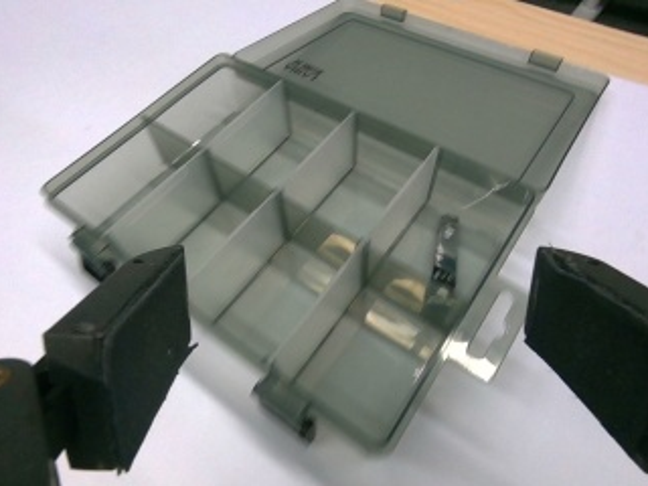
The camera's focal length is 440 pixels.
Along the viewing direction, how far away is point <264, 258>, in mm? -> 224 millimeters
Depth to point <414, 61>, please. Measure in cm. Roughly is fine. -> 31 centimeters
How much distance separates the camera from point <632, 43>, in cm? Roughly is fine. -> 34 centimeters
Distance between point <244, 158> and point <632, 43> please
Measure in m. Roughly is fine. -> 0.31 meters
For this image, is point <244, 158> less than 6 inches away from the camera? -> No
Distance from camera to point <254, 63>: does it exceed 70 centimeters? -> No
